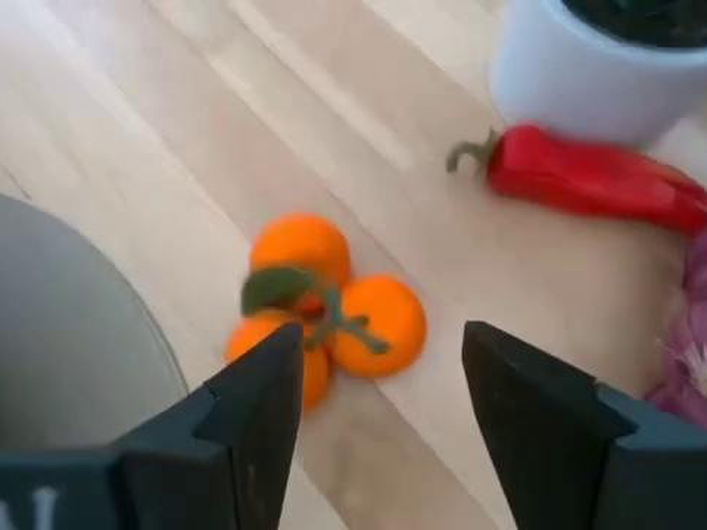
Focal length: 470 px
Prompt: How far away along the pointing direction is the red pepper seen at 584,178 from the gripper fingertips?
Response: 12.6 cm

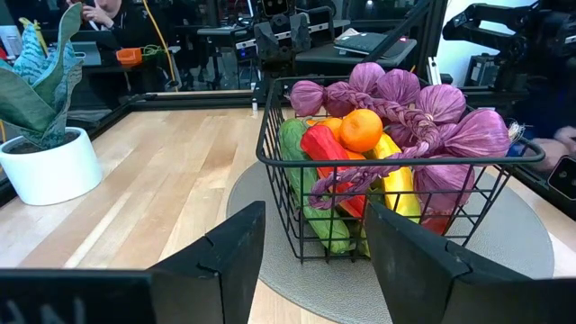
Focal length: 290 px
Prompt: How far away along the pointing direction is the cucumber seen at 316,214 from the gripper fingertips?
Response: 14.1 cm

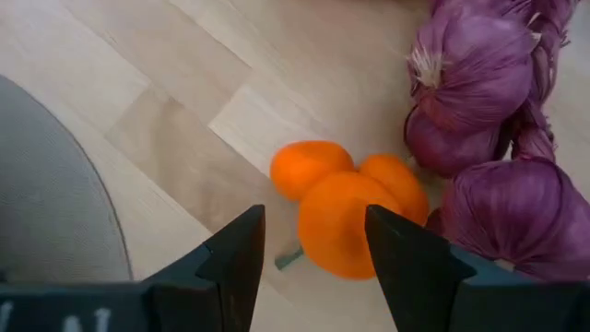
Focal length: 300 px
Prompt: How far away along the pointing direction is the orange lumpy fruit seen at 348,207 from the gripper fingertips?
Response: 1.1 cm

